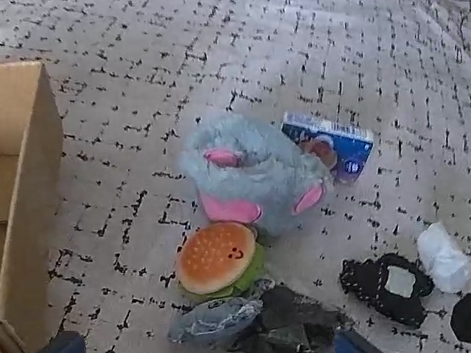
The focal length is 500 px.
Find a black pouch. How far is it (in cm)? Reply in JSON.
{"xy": [384, 287], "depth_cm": 31.9}
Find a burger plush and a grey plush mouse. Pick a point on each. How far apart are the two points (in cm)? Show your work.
Burger plush: at (217, 260), depth ≈ 30.7 cm
Grey plush mouse: at (251, 177), depth ≈ 31.0 cm
Difference across the image ≈ 5.6 cm
Depth difference = 31.0 - 30.7 = 0.3 cm
Total distance = √(difference across the image² + depth difference²) = √(5.6² + 0.3²) = 5.6 cm
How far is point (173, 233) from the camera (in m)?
0.353
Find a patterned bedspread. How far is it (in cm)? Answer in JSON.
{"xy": [217, 10], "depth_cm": 54.8}
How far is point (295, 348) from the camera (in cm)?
26.7
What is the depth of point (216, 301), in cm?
28.2
